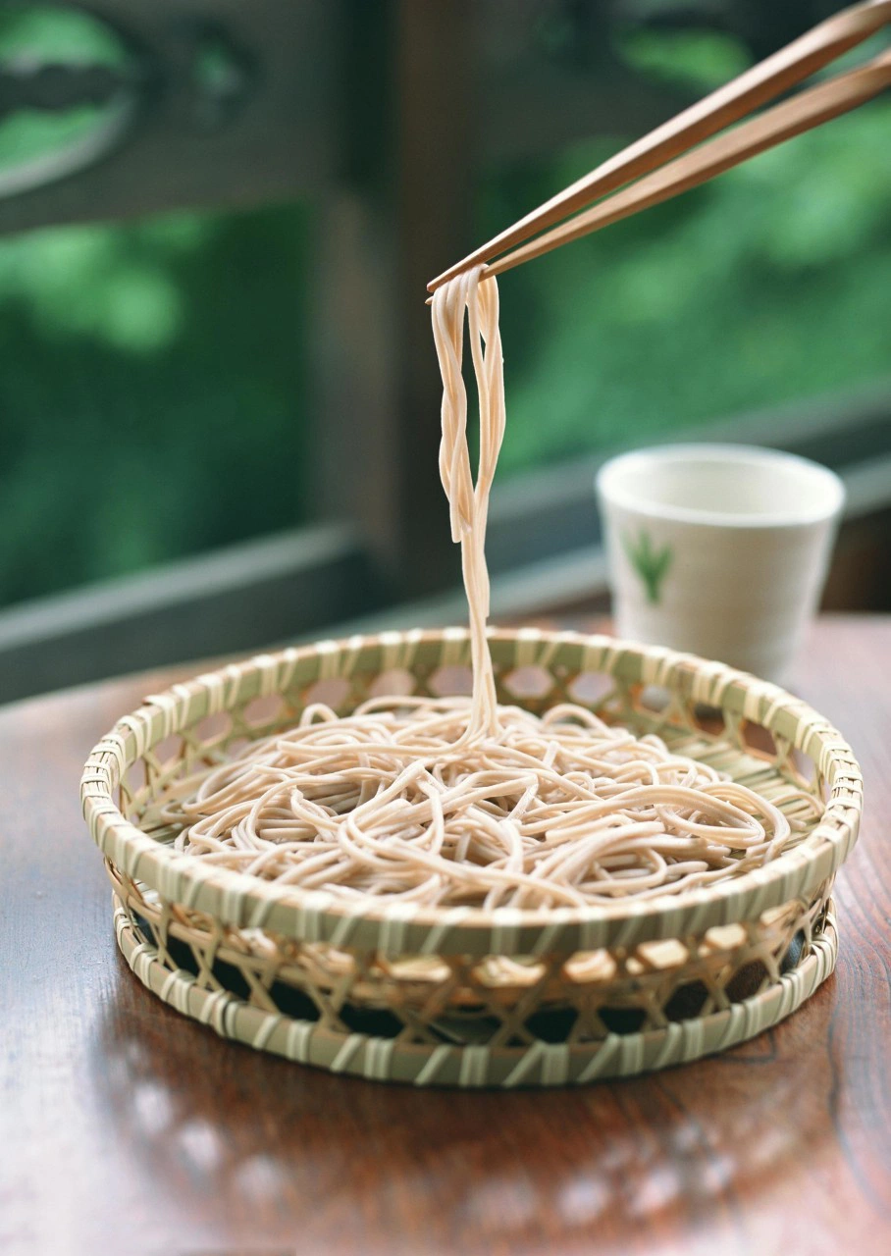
shallower of the basket base at [477, 1058] and the white ceramic cup at [717, 548]: The basket base.
camera proximity the woven bamboo basket at [478, 956] vs the surface at [872, 645]: The woven bamboo basket at [478, 956].
the surface at [543, 982] z-depth: 51.8 cm.
point-to-point distance the white ceramic cup at [717, 548]–the basket base at [477, 1058]: 30.4 cm.
extra camera distance the surface at [89, 201] compared to the surface at [354, 1020]: 51.5 cm.
